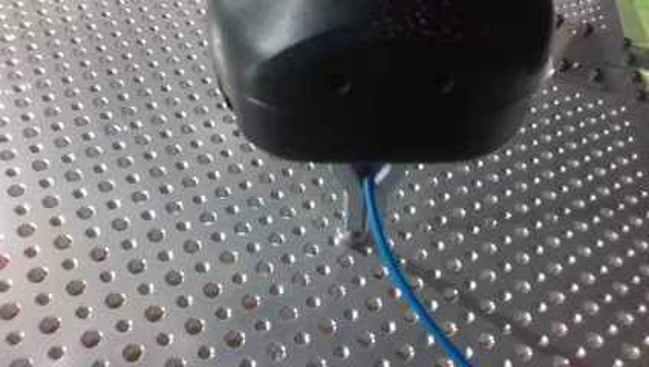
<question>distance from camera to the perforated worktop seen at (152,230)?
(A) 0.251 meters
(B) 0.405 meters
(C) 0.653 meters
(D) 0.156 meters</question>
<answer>A</answer>
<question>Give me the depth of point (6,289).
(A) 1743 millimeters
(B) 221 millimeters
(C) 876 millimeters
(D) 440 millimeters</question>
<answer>B</answer>
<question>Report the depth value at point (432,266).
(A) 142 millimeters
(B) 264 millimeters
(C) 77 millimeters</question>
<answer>B</answer>
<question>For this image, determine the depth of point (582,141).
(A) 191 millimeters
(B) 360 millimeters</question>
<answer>B</answer>
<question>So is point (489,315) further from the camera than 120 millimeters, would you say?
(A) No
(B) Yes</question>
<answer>B</answer>
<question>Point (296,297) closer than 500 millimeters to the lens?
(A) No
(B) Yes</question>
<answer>B</answer>
